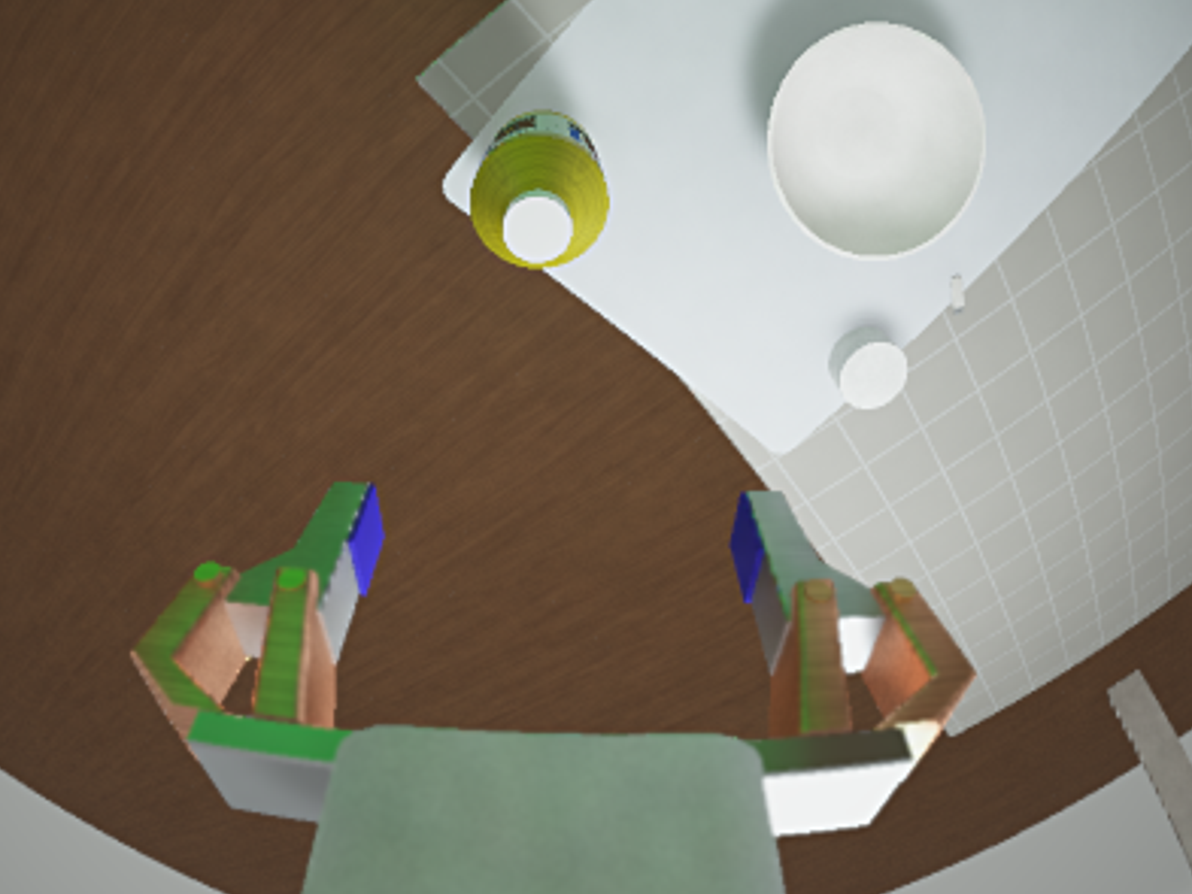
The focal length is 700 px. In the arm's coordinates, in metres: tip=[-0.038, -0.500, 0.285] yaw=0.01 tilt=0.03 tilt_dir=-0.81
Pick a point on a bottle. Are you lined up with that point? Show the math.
Bottle: at (541, 177)
Spot straight below the gripper: (555, 223)
Offset right in the picture ≈ -0.007 m
Offset up in the picture ≈ 0.015 m
Picture right, in the arm's axes = (cos(yaw), sin(yaw)) = (cos(0.01), sin(0.01)) = (1.000, 0.010)
Picture up, in the arm's axes = (-sin(yaw), cos(yaw)) = (-0.010, 1.000)
Move = offset right × picture right + offset up × picture up = -0.007 × (1.000, 0.010) + 0.015 × (-0.010, 1.000) = (-0.007, 0.015) m
Target = tip + move = (-0.038, -0.500) + (-0.007, 0.015) = (-0.045, -0.485) m
Distance to move = √((-0.007)² + 0.015²) = 0.017 m
Lined up (within 0.02 m)? 0.017 < 0.02, so yes
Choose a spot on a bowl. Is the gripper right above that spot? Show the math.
Bowl: at (875, 140)
Spot straight below the gripper: (555, 223)
Offset right in the picture ≈ 0.211 m
Offset up in the picture ≈ 0.028 m
Picture right, in the arm's axes = (cos(yaw), sin(yaw)) = (cos(0.01), sin(0.01)) = (1.000, 0.010)
Picture up, in the arm's axes = (-sin(yaw), cos(yaw)) = (-0.010, 1.000)
Move = offset right × picture right + offset up × picture up = 0.211 × (1.000, 0.010) + 0.028 × (-0.010, 1.000) = (0.211, 0.030) m
Target = tip + move = (-0.038, -0.500) + (0.211, 0.030) = (0.173, -0.470) m
Distance to move = √(0.211² + 0.030²) = 0.213 m
Lined up (within 0.02 m)? 0.213 ≥ 0.02, so no
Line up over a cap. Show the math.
Cap: at (868, 368)
Spot straight below the gripper: (555, 223)
Offset right in the picture ≈ 0.229 m
Offset up in the picture ≈ -0.132 m
Picture right, in the arm's axes = (cos(yaw), sin(yaw)) = (cos(0.01), sin(0.01)) = (1.000, 0.010)
Picture up, in the arm's axes = (-sin(yaw), cos(yaw)) = (-0.010, 1.000)
Move = offset right × picture right + offset up × picture up = 0.229 × (1.000, 0.010) + (-0.132) × (-0.010, 1.000) = (0.230, -0.130) m
Target = tip + move = (-0.038, -0.500) + (0.230, -0.130) = (0.192, -0.630) m
Distance to move = √(0.230² + (-0.130)²) = 0.264 m
Already lined up (within 0.02 m)? 0.264 ≥ 0.02, so no
